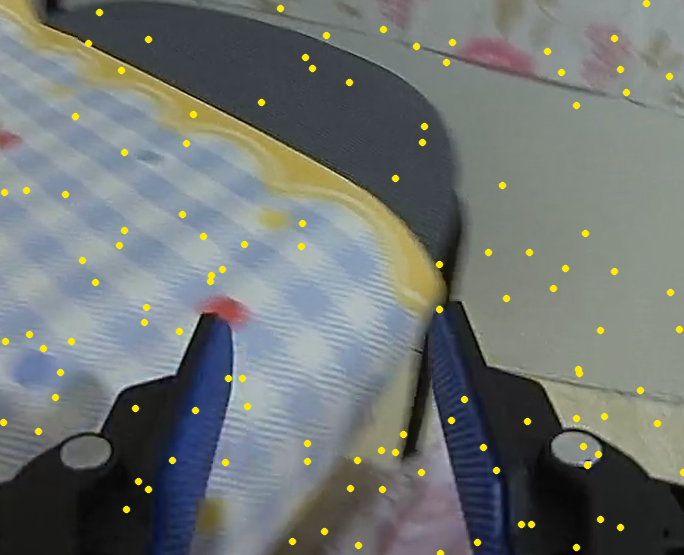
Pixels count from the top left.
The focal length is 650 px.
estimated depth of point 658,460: 0.769 meters
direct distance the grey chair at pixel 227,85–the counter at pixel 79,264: 0.160 meters
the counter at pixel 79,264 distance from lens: 0.241 meters
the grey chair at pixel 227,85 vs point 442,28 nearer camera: The grey chair at pixel 227,85
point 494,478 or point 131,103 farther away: Point 131,103
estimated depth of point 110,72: 0.357 meters
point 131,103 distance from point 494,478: 0.312 meters
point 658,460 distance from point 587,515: 0.831 meters
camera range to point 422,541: 0.502 meters
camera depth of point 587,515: 0.069 meters
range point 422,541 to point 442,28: 0.452 meters
